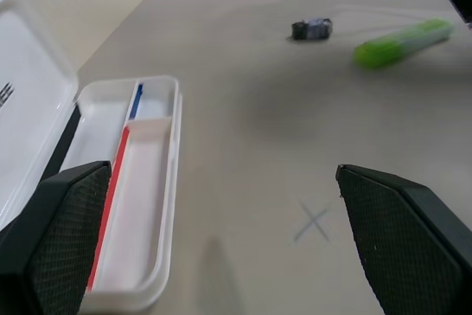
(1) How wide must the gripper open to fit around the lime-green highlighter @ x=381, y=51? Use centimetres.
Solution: about 2.6 centimeters
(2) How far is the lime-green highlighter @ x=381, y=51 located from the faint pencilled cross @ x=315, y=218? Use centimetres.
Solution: about 20.1 centimeters
